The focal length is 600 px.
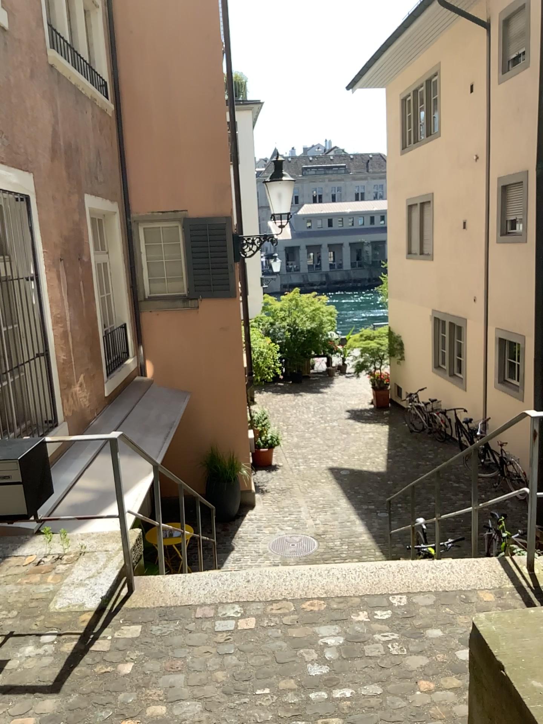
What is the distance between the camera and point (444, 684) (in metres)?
2.46

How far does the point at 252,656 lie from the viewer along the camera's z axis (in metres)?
2.71

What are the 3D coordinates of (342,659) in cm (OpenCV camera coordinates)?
(31, 132, 266)

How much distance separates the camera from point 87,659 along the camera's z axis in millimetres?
2727

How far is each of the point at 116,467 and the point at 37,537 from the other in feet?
4.01

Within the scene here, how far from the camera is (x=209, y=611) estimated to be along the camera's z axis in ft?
10.0

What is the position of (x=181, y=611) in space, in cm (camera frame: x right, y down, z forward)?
(-46, 127, 306)

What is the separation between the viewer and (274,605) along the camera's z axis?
3.08 meters

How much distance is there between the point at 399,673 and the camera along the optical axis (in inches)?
100

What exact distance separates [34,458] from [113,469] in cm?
41

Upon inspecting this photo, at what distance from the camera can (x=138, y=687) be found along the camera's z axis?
257 cm

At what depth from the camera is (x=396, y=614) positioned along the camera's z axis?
296 centimetres

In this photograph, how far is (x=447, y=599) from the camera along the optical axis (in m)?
3.06

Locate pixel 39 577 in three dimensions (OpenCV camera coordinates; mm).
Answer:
(-1337, 1246, 3469)
